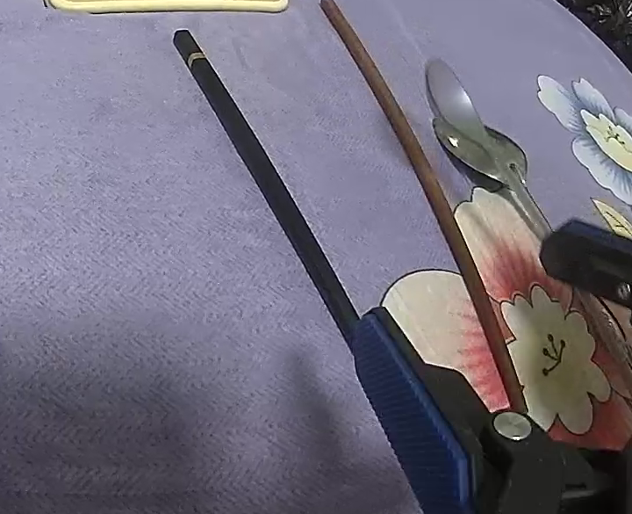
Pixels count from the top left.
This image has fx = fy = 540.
[request] What's the distance from my viewpoint to point (174, 185)? Answer in inches.
[reply] 7.1 inches.
[request] At what distance from the camera does point (591, 132) appear? Answer in inches.
[reply] 13.0 inches.
[request] How far do you reckon point (591, 132) is from point (69, 183)? Answer in inches.
[reply] 12.8 inches.
[request] Point (420, 61) — depth? Answer in inches.
[reply] 11.7 inches.
[request] How far away does point (30, 293) sit from the point where this was shot? Answer in inches.
[reply] 5.4 inches.
[request] Camera-to-point (278, 156) range? Answer in inches.
[reply] 8.1 inches.
